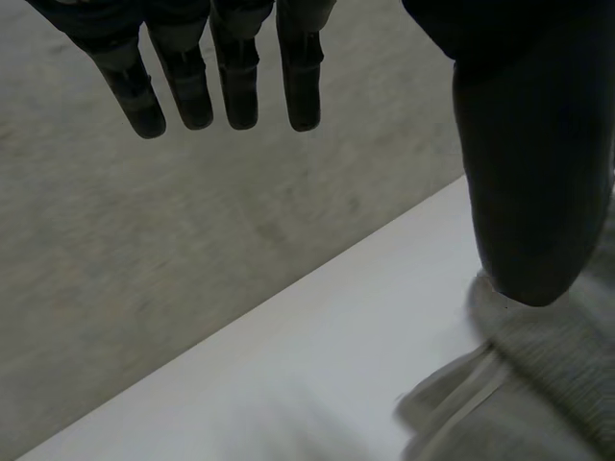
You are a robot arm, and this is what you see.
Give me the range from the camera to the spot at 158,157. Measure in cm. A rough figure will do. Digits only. 60
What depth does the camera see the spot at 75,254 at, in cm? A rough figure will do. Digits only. 55
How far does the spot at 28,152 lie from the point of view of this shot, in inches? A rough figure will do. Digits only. 21
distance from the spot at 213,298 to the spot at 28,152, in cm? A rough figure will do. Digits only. 34
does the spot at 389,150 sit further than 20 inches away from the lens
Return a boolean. true
